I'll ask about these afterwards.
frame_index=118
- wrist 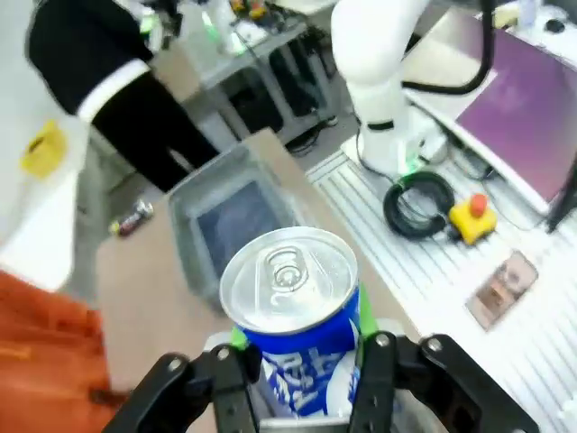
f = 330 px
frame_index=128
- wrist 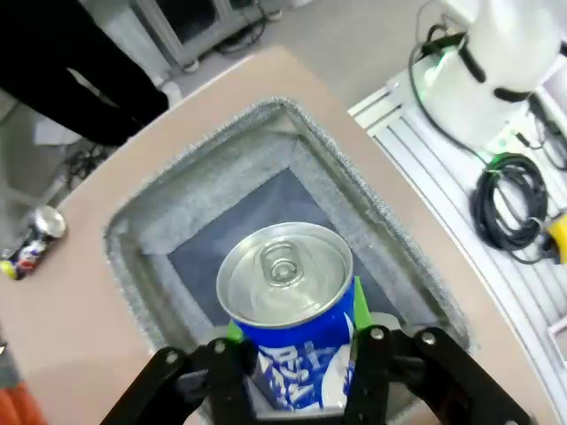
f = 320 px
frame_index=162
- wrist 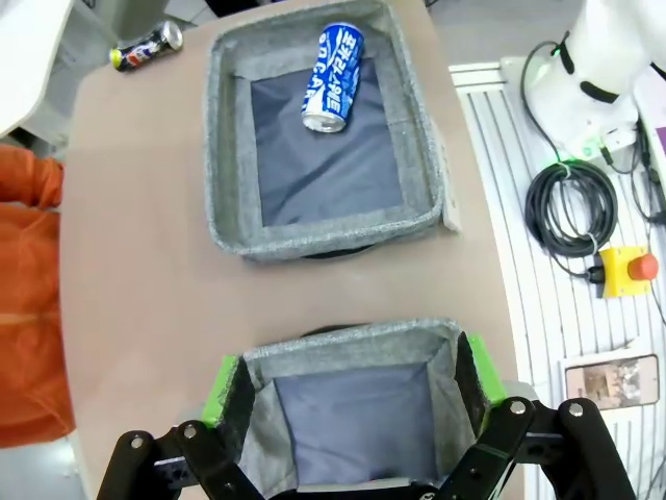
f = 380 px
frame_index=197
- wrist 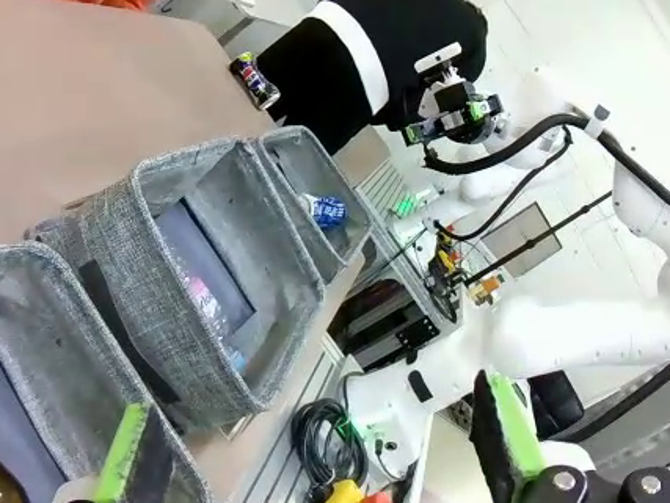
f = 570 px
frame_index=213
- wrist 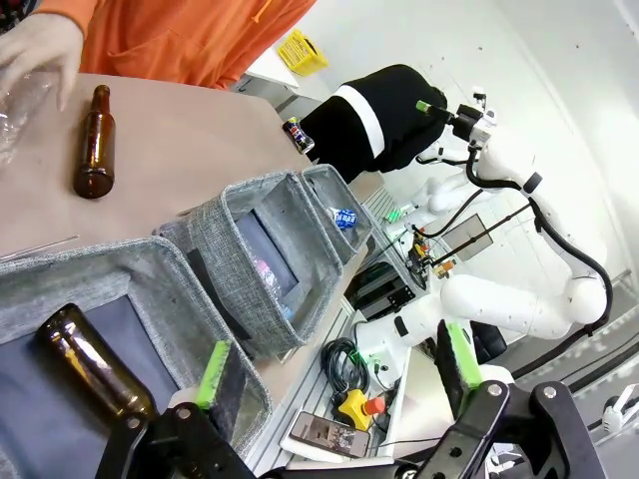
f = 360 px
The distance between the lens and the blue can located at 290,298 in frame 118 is 11.3 centimetres.
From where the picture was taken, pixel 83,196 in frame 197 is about 51.5 centimetres away.
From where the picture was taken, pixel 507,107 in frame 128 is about 33.3 centimetres away.
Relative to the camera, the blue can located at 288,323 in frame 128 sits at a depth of 10.5 centimetres.
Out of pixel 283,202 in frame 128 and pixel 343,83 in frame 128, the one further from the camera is pixel 343,83 in frame 128.
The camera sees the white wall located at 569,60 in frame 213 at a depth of 215.5 centimetres.
